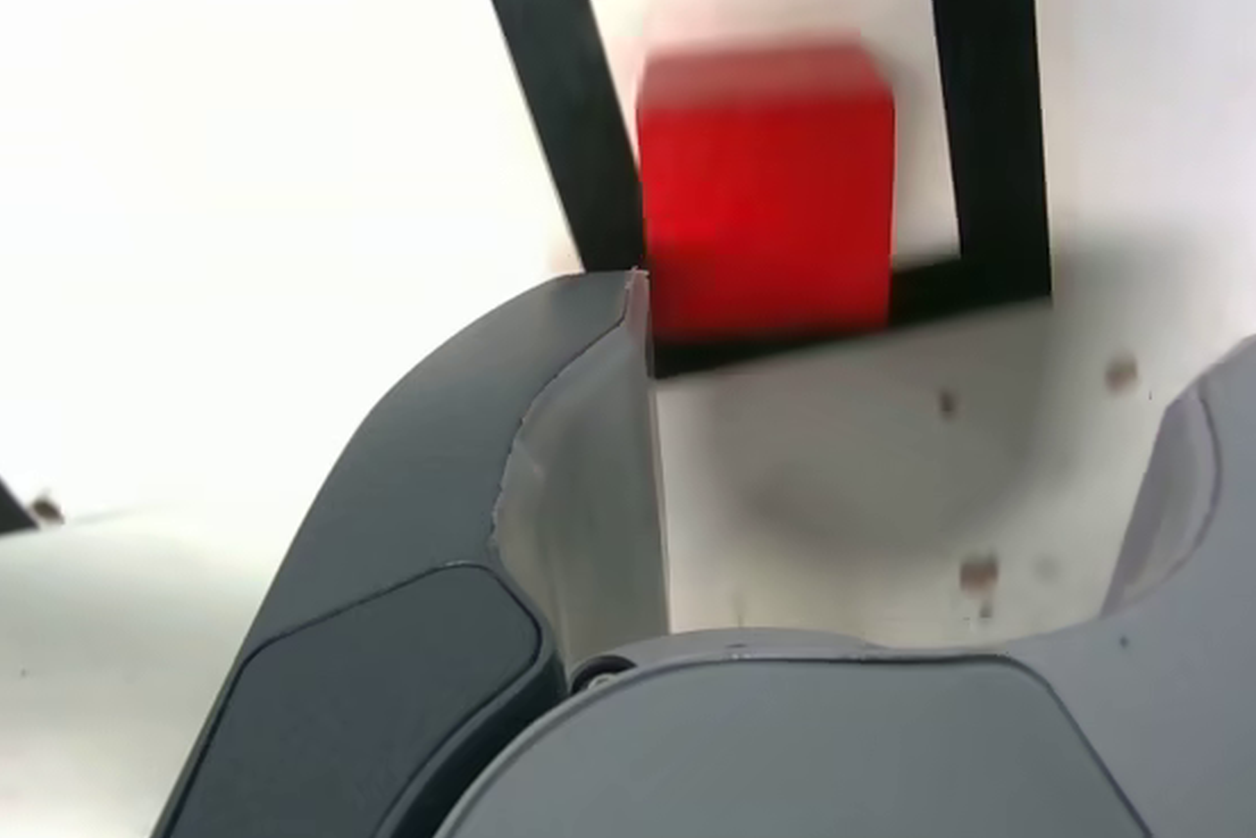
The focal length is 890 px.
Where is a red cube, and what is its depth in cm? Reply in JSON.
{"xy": [766, 146], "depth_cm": 13.8}
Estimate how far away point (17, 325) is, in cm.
21.0
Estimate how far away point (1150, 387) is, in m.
0.203
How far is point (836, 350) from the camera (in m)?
0.202
